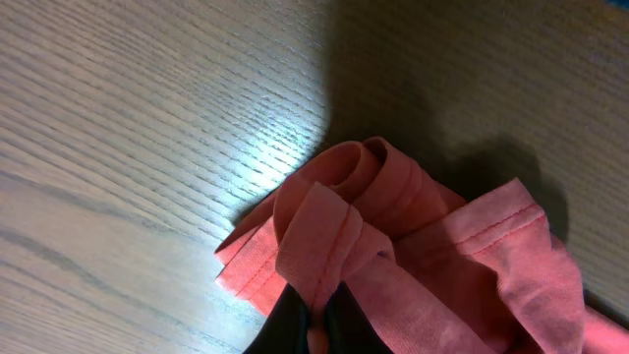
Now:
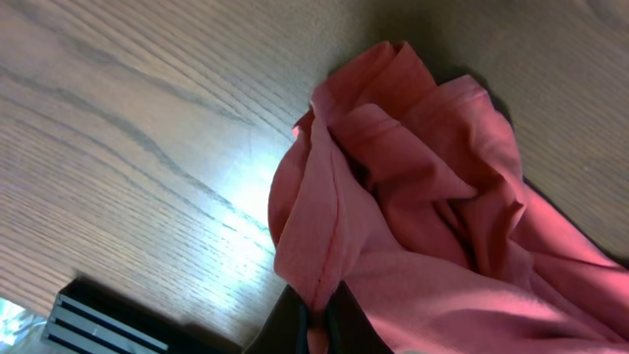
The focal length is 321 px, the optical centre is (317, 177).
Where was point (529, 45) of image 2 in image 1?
[609, 111]
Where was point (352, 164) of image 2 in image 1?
hidden
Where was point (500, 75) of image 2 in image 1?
[556, 158]
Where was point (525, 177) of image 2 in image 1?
[589, 293]
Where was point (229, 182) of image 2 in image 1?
[176, 301]
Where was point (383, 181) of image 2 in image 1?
hidden
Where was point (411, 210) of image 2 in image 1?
out of view
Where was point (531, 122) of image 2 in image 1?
[603, 220]
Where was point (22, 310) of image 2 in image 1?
out of view
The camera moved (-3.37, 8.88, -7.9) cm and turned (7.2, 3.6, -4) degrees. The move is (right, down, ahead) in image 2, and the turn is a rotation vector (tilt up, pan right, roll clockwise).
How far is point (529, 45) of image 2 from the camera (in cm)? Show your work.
Same point in image 1: (609, 111)
Lens distortion: small
Corrected for the turn = (609, 111) rotated by (-7.2, -3.6, 4) degrees = (573, 173)
Parallax in y = 173 - 45 = 128 px
Pixels from centre = 173 - 177 = -4 px
Depth = (focal length * move down - pixels from centre * move ahead) / parallax = (321 * 8.88 - (-4) * (-7.9)) / 128 = (2850.48 - 31.6) / 128 = 2818.88 / 128 = 22.0 cm
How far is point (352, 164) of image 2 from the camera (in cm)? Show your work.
Same point in image 1: hidden, so can't triangulate
Depth by eye ≈ 21.3 cm
